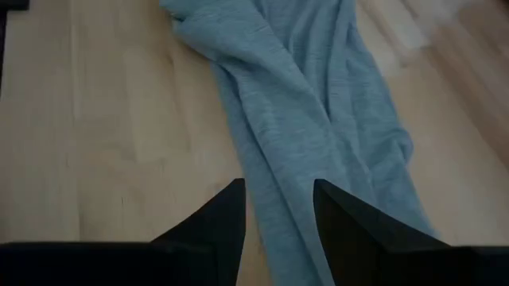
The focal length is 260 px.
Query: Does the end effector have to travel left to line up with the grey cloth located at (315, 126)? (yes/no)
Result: no
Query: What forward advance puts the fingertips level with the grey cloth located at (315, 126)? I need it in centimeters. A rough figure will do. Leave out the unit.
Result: 14
